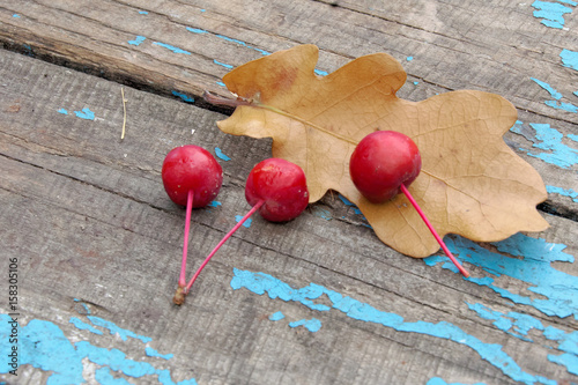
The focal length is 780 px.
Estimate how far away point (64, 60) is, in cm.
25.1
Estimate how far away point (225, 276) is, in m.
0.206
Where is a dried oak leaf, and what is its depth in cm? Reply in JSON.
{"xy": [368, 105], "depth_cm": 21.7}
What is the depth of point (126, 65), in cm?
24.9
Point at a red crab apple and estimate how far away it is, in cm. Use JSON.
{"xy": [190, 190], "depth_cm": 20.5}
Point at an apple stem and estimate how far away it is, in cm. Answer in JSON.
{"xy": [185, 247], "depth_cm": 20.1}
